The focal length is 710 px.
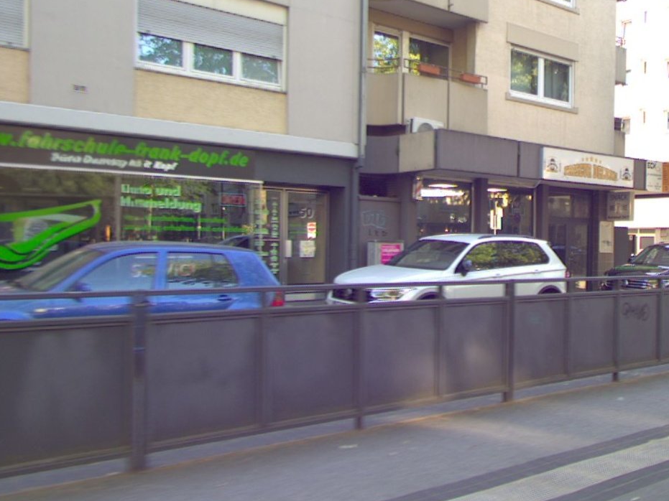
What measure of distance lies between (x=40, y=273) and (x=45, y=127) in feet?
14.9

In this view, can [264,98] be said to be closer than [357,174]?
Yes

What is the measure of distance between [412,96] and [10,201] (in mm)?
8055

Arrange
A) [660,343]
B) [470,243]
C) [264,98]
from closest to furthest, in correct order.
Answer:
[660,343]
[470,243]
[264,98]

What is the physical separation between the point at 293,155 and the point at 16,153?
4.89 metres

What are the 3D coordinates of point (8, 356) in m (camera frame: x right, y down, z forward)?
(-1.54, 0.49, 3.72)

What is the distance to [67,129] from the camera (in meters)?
12.6

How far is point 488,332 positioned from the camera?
17.8ft

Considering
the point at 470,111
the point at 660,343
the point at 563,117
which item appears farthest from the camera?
the point at 563,117

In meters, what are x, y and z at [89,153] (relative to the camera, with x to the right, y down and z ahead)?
(-4.03, -1.56, 12.75)

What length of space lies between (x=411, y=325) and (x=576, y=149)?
12709 millimetres

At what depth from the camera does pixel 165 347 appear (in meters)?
4.13

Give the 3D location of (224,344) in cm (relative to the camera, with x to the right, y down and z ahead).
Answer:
(-62, 52, 429)

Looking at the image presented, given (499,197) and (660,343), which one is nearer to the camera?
(660,343)

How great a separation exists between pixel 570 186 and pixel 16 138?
1349 centimetres

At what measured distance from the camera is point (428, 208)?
23.3 m

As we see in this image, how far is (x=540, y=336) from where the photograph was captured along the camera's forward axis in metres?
5.74

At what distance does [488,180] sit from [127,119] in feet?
28.0

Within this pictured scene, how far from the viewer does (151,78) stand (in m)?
13.2

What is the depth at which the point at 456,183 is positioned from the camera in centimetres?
1905

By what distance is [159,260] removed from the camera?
8.51 meters

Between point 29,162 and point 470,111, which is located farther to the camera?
point 470,111

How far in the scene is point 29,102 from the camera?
12117 millimetres
